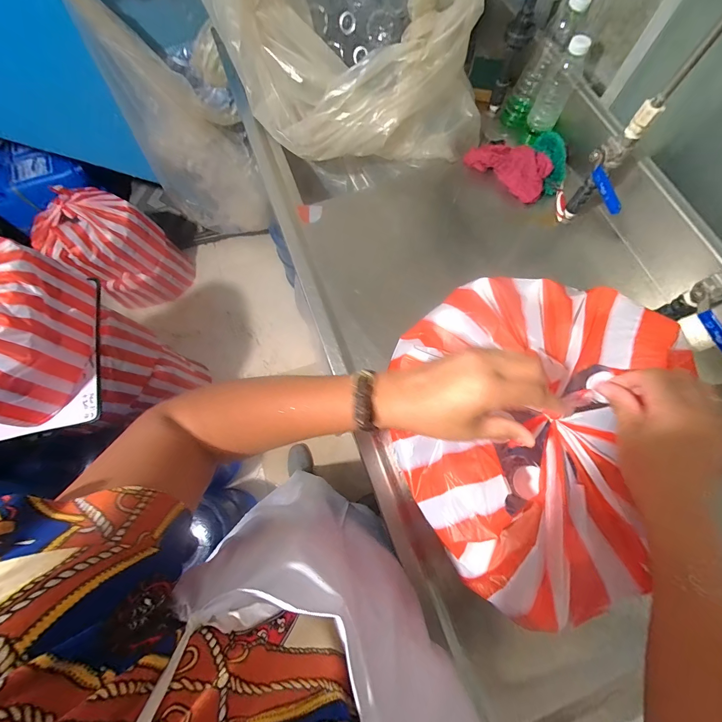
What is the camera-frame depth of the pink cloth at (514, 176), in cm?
65.8
